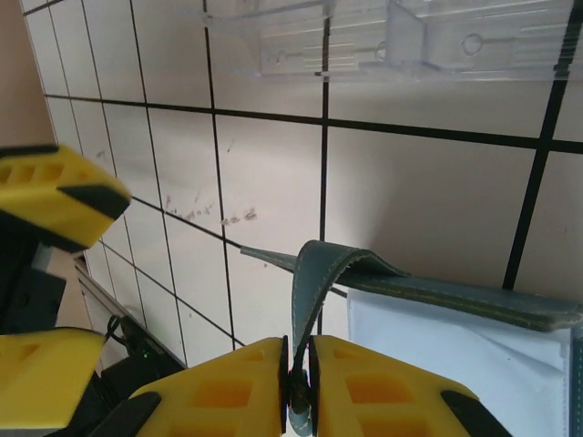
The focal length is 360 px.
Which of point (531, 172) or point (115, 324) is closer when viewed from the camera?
point (531, 172)

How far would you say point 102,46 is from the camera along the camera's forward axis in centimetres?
34.5

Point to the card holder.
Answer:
(437, 293)

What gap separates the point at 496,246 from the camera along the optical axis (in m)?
0.150

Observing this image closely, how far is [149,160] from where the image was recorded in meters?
0.344

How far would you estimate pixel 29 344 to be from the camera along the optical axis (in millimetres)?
115

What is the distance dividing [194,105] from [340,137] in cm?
13.4

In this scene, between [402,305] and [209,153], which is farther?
[209,153]

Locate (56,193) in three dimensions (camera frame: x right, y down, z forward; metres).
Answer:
(-0.098, -0.012, 0.149)

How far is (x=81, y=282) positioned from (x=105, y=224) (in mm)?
609

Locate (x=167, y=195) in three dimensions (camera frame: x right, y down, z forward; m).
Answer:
(-0.118, -0.026, 0.341)

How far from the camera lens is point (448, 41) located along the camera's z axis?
140 millimetres

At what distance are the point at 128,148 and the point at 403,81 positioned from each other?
0.304 metres

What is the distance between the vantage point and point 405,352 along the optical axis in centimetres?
17.7

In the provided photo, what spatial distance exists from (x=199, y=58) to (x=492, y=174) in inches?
8.00

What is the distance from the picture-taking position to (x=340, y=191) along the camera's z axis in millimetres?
198

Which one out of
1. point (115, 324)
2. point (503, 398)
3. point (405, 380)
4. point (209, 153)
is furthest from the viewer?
point (115, 324)

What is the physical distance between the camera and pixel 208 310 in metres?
0.351
